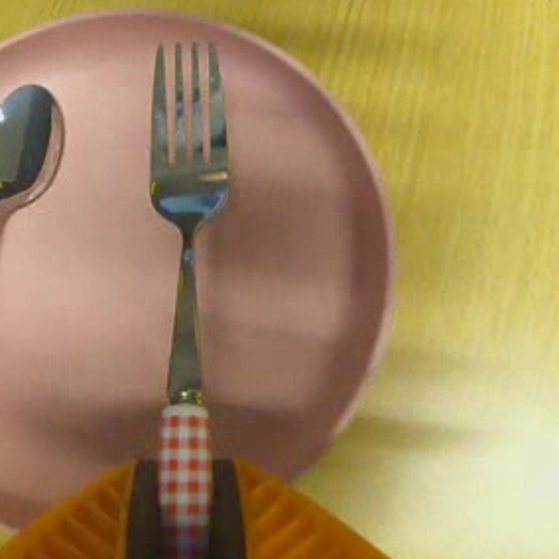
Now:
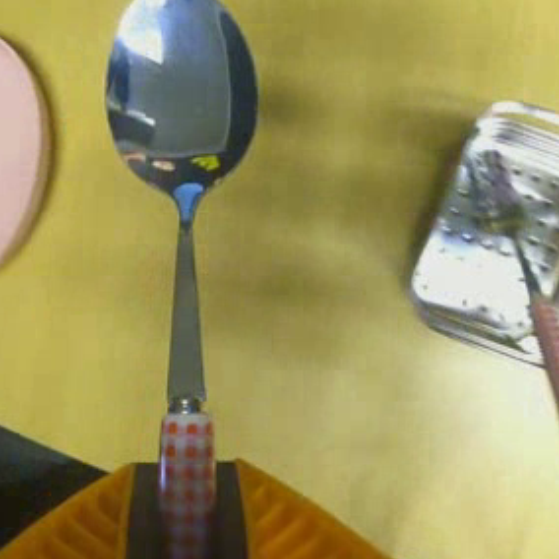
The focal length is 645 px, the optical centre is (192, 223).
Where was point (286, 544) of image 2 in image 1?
on the gripper
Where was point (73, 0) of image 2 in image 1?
out of view
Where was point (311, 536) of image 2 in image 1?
on the gripper
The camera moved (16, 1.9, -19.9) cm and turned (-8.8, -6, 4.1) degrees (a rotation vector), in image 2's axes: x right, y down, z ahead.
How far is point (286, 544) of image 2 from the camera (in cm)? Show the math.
In image 1: it moves with the camera, so can't triangulate
Estimated depth ≈ 10.1 cm
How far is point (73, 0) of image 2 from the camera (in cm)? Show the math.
In image 1: out of view, so can't triangulate
Estimated depth ≈ 42.7 cm
